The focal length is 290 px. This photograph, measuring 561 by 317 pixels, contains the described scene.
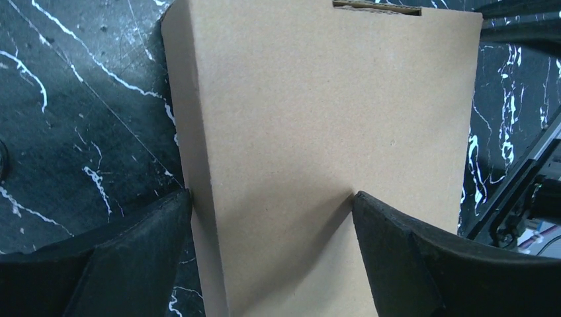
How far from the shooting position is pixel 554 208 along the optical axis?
384mm

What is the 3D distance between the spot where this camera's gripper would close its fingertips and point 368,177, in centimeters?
5.3

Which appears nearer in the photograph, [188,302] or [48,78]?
[48,78]

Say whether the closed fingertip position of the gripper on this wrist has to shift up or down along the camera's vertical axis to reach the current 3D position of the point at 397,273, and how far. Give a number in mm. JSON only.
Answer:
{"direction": "down", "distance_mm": 20}

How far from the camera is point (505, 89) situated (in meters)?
0.33

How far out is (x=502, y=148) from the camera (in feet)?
1.17

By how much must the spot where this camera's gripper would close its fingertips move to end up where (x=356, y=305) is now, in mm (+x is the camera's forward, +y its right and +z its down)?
(18, 50, 68)

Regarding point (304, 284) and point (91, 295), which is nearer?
point (91, 295)

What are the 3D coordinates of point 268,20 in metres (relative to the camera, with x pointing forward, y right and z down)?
(0.107, -0.002, -0.053)

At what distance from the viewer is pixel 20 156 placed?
0.418 ft

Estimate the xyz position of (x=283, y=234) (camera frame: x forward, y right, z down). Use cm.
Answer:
(13.0, 0.4, 3.3)

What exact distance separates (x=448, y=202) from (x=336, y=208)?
10.5 cm

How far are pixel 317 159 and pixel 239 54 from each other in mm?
57

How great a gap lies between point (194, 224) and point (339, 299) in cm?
9.1

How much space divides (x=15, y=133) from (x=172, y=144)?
0.220ft

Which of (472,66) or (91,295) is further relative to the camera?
(472,66)

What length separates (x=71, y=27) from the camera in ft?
0.42

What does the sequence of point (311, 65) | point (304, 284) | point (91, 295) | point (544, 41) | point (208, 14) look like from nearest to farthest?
point (91, 295)
point (208, 14)
point (311, 65)
point (304, 284)
point (544, 41)

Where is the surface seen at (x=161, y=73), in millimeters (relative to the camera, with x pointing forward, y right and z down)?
(149, -60, -46)

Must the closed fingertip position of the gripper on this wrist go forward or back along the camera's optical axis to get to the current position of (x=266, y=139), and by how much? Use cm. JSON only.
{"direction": "back", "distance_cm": 3.3}

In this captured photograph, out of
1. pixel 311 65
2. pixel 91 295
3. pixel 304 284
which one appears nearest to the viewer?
pixel 91 295

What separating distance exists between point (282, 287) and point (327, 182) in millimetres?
55

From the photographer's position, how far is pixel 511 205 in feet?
1.29

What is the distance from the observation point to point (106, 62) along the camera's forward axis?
0.14 metres

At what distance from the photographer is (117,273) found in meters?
0.08

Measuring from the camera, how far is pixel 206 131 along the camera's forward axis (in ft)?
0.34

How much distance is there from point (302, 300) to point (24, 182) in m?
0.14
